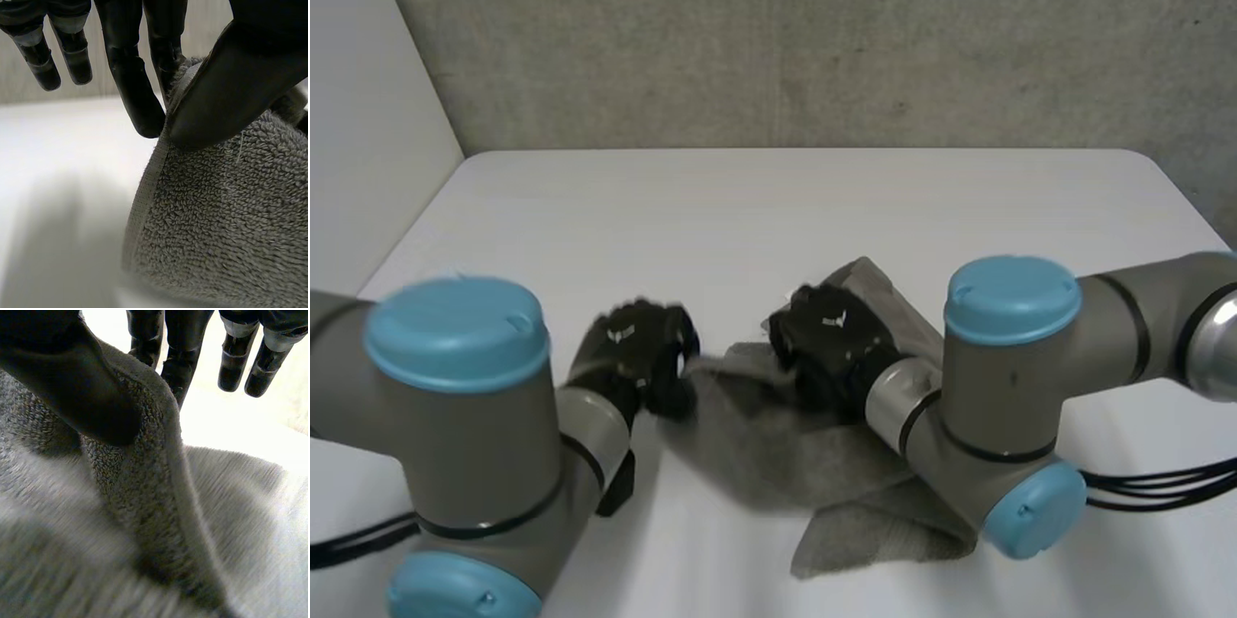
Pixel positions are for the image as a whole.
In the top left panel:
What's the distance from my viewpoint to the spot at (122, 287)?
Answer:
about 252 millimeters
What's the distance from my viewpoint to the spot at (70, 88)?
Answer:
about 662 millimeters
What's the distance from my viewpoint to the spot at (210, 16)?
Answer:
about 719 millimeters
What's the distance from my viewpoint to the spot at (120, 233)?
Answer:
about 307 millimeters
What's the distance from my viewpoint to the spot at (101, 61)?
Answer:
about 665 millimeters
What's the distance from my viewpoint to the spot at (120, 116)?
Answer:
about 578 millimeters
